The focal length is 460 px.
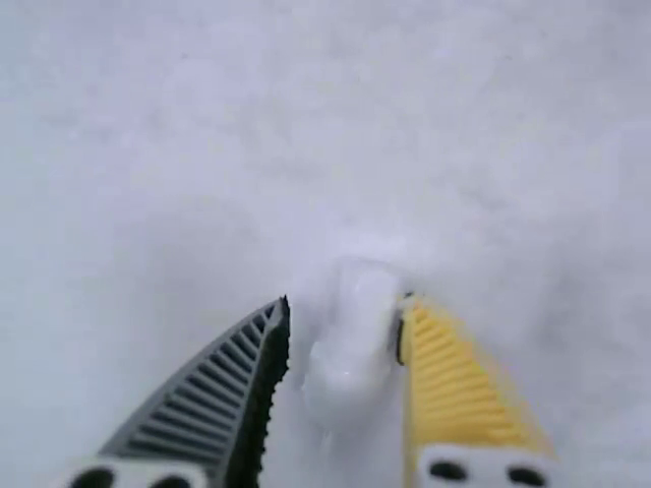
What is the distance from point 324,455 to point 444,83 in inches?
4.59

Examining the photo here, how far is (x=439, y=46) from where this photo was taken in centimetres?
10.2

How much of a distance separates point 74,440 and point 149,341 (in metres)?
0.048

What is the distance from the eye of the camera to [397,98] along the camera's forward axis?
0.107 m

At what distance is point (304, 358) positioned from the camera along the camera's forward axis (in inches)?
5.23

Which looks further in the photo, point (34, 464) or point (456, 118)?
point (34, 464)

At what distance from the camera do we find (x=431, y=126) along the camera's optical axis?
4.30 inches

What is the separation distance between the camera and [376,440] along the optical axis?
14.4 cm

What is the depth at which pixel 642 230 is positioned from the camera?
0.115 meters

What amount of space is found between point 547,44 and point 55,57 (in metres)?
0.112

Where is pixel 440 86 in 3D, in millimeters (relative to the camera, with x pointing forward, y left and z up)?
(106, -26, 36)

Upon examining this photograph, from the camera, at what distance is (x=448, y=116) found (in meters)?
0.108

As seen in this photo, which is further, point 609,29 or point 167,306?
point 167,306

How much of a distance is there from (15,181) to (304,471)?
0.120m

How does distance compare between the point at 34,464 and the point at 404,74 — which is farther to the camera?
the point at 34,464

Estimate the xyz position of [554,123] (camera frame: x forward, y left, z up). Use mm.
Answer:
(107, -53, 28)

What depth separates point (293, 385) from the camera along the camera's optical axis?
136 millimetres

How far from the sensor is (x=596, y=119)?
0.348 ft

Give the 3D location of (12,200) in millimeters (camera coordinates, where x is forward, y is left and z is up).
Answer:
(119, 81, 12)

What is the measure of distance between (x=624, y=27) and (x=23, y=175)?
145 mm
